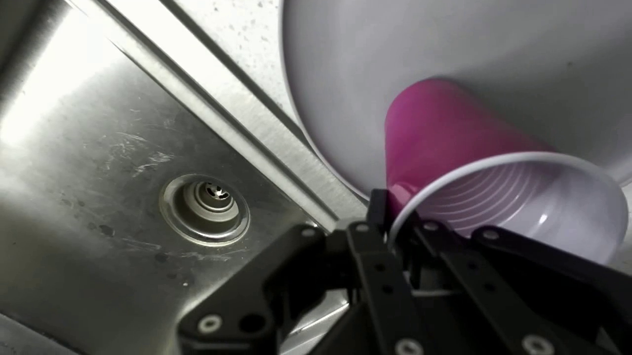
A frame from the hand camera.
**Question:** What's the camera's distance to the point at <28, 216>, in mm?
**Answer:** About 474 millimetres

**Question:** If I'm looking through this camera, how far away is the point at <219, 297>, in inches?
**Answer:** About 3.7 inches

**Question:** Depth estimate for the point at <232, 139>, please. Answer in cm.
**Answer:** About 26.5 centimetres

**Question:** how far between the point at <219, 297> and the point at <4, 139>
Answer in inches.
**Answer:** About 19.0 inches

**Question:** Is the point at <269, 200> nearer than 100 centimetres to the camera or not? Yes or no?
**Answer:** Yes

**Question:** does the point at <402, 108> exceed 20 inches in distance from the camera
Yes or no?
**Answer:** No

